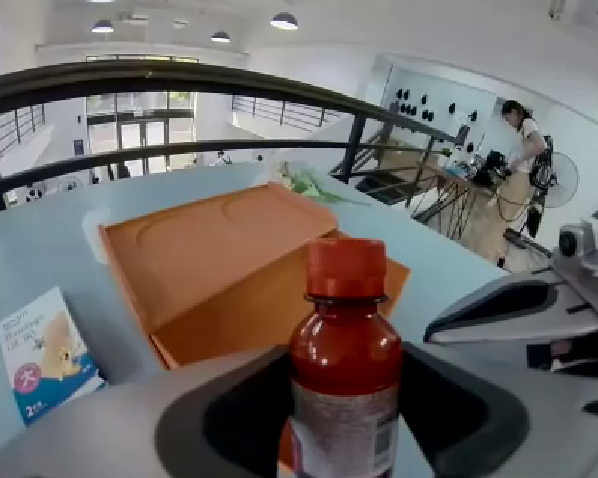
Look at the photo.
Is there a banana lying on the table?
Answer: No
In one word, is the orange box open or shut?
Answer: Open
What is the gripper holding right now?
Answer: A small reddish-brown bottle
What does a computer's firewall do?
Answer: Blocks unwanted network traffic
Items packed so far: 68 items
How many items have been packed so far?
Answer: 68 items
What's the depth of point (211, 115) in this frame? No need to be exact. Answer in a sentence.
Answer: It's about 189 inches away.
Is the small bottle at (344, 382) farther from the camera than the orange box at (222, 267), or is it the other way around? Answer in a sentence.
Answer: My answer is the orange box.
